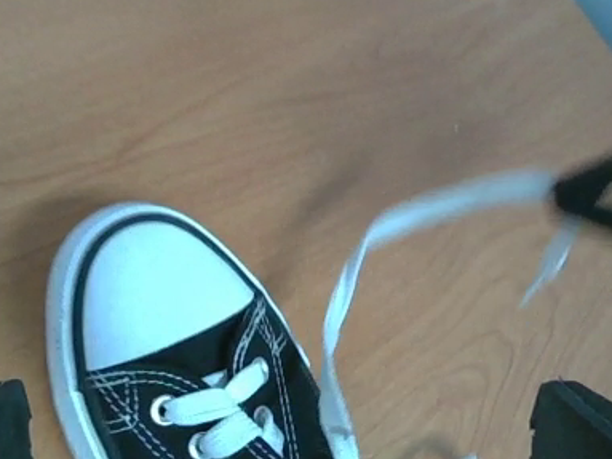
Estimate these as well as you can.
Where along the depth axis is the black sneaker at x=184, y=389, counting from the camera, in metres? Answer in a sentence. The camera is 0.199m from the black sneaker at x=184, y=389.
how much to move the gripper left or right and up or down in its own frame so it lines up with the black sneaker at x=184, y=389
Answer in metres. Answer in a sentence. To center the black sneaker at x=184, y=389 on the tool axis, the gripper moves 0.031m left and 0.068m down.
